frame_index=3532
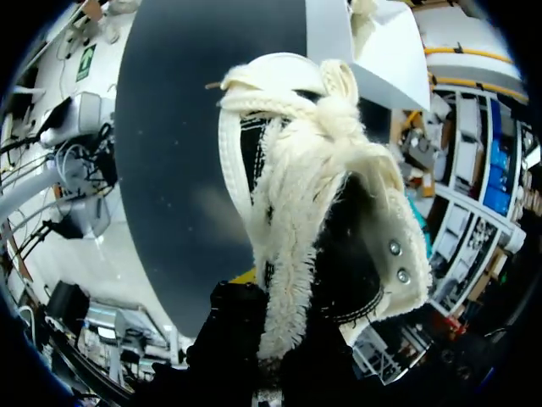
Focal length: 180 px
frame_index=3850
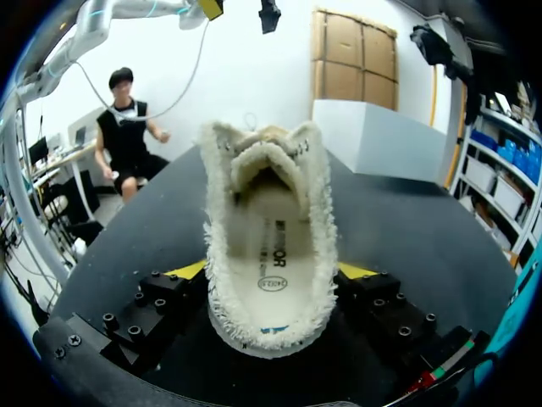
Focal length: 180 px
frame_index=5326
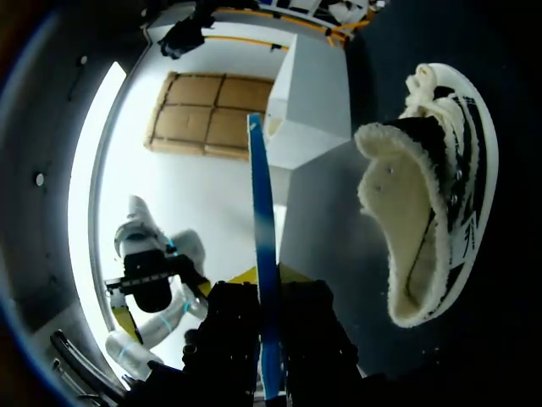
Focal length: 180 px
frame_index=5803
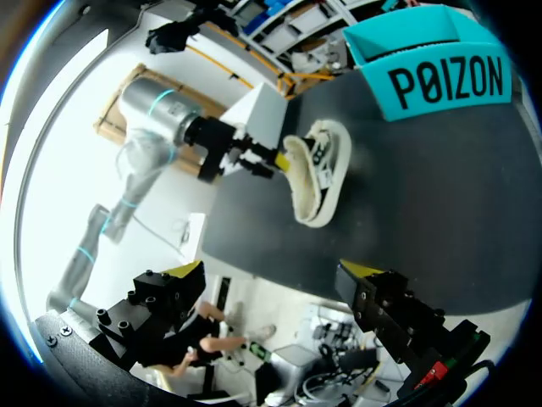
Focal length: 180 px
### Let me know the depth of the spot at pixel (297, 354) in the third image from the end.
approx. 77 mm

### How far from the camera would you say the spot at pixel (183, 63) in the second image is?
approx. 1073 mm

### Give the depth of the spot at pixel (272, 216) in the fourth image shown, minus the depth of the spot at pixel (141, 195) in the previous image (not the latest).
-845 mm

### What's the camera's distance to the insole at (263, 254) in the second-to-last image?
approx. 81 mm

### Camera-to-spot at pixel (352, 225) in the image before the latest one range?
approx. 290 mm

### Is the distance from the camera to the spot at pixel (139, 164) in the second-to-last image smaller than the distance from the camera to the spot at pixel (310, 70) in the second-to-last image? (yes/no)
no

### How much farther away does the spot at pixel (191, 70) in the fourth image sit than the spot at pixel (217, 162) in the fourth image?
approx. 1213 mm

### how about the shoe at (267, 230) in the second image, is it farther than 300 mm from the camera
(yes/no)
no

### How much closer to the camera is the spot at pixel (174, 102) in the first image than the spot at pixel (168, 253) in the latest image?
1142 mm

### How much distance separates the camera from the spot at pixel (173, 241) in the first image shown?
approx. 336 mm

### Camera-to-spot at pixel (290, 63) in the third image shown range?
approx. 411 mm

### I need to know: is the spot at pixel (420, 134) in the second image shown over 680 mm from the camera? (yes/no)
no

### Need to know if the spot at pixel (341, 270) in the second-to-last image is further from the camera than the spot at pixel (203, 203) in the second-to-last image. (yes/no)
no

